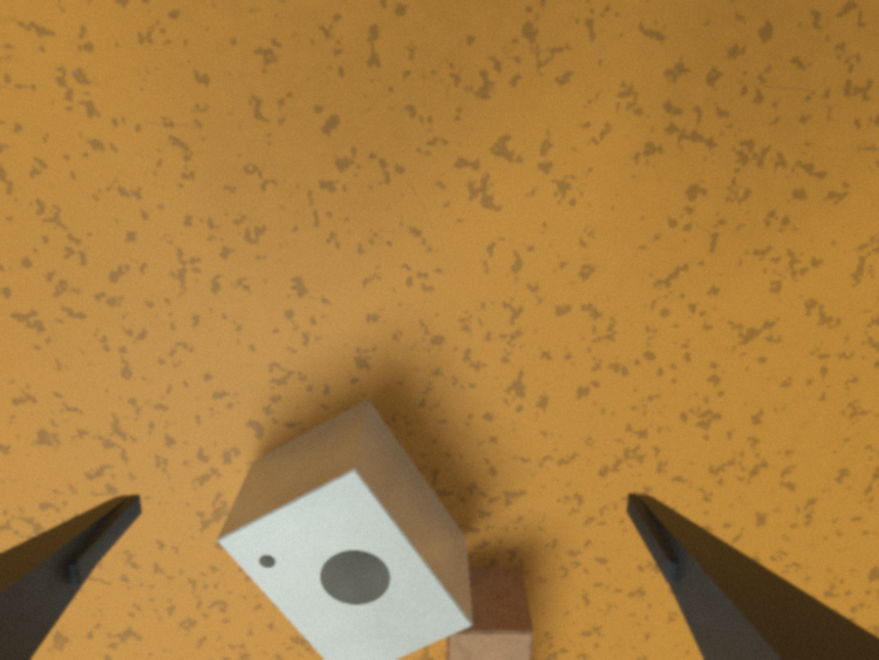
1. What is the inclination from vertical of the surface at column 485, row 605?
approx. 0°
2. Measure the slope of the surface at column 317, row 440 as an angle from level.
approx. 90°
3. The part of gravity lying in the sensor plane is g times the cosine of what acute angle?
approx. 68°
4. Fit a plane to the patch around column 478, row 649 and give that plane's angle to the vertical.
approx. 90°
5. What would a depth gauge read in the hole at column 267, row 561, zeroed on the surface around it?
approx. 4 mm
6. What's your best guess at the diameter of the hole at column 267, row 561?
approx. 5 mm
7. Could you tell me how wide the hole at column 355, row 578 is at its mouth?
approx. 19 mm
